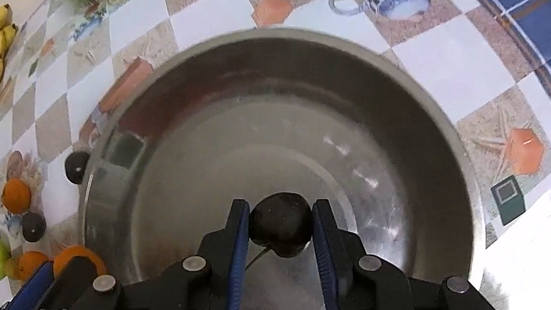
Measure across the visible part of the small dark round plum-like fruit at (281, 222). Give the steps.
Real size ≈ 2.7 cm
Opposite edges: (267, 249), (298, 194)
Apparent size = √((298 - 267)² + (249 - 194)²) = 63 px
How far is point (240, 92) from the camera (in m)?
0.185
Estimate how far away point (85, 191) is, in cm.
16.5
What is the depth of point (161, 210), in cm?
18.2
